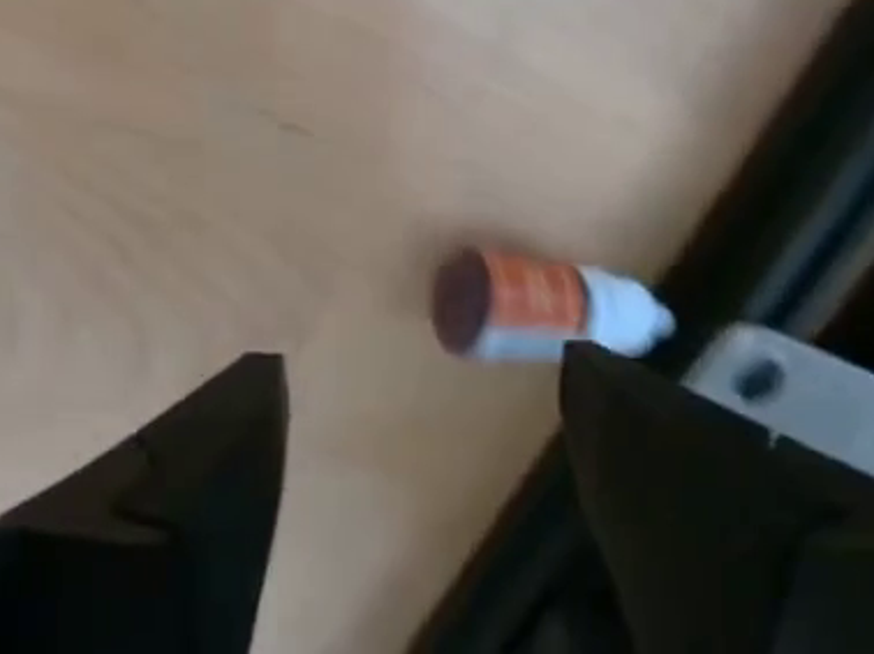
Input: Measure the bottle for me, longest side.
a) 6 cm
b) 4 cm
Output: b
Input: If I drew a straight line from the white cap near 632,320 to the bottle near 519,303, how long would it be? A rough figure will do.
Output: 2 cm.
